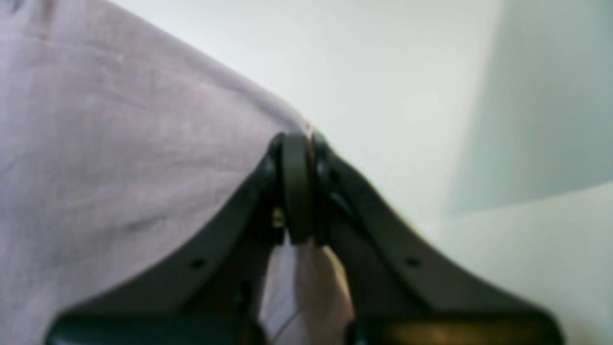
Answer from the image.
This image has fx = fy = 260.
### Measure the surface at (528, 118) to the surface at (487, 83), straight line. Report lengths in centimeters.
2.5 cm or so.

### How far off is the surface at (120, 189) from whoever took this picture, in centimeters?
That's 12.6 cm.

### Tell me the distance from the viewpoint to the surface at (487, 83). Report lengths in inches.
Close to 5.0 in.

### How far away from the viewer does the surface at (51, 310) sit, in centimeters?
Estimated at 12.4 cm.

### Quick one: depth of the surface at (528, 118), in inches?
The depth is 4.9 in.

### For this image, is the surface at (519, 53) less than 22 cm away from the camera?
Yes.

